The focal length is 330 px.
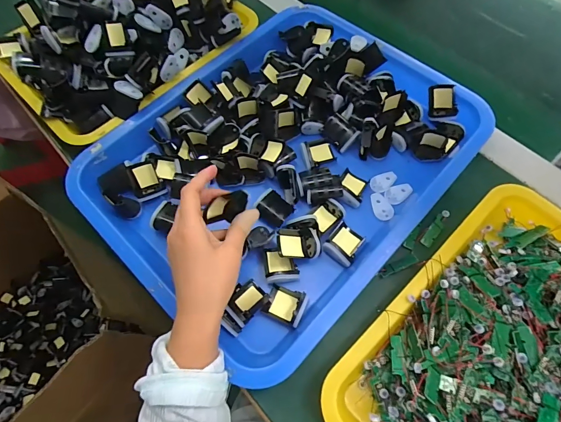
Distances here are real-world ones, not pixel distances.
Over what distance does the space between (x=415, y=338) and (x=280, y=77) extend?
357mm

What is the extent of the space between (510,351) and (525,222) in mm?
157

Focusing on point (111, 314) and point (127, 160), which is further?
point (111, 314)

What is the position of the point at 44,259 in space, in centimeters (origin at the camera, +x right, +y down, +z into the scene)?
(-71.6, 14.5, 102.5)

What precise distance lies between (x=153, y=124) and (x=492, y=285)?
42.6 cm

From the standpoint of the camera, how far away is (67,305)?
985 mm

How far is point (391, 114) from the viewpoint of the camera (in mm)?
443

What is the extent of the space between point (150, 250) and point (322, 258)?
0.192 meters

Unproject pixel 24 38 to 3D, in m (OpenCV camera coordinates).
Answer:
(-0.362, -0.244, 0.471)

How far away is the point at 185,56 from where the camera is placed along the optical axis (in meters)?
0.464

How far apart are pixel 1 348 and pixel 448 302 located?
3.648 feet

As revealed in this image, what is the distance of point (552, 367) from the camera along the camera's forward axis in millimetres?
288

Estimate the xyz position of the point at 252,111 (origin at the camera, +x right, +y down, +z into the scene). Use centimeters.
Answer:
(-3.7, -13.4, 44.5)

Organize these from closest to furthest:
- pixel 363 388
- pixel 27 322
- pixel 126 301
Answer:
1. pixel 363 388
2. pixel 126 301
3. pixel 27 322

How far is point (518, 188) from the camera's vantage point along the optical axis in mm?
379

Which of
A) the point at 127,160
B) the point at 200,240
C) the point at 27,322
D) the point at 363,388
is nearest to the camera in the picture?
the point at 200,240

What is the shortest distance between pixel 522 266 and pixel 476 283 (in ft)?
0.170

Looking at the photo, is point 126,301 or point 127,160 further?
point 126,301

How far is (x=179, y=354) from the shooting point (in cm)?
27.5

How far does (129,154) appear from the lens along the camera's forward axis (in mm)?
423

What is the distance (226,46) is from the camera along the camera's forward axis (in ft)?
1.570

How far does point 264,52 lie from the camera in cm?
48.4

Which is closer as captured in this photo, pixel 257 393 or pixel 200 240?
pixel 200 240
